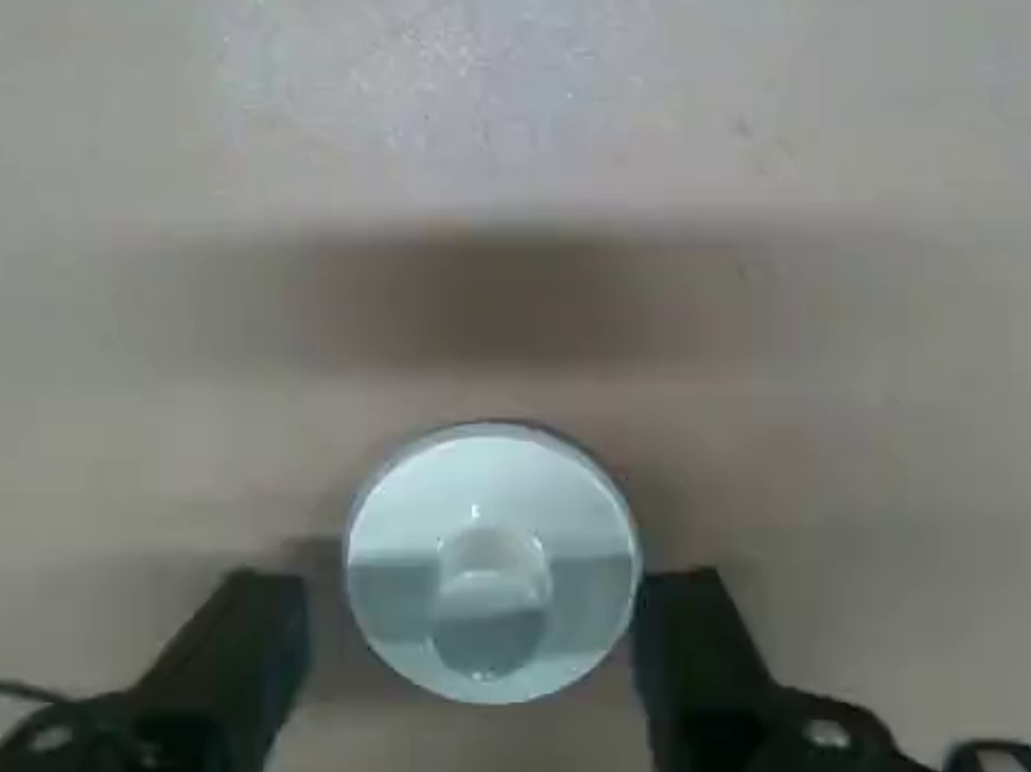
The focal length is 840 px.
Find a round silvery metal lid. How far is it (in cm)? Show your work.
Pixel: (492, 546)
Endpoints: (344, 563), (640, 563)
Apparent span = 640 - 344 = 296 px
True span: about 6.0 cm
Distance = focal length * true span / apparent span = 840 * 6.0 / 296 = 17.0 cm
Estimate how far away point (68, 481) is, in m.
0.177
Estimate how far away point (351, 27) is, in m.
0.161
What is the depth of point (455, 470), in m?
0.169
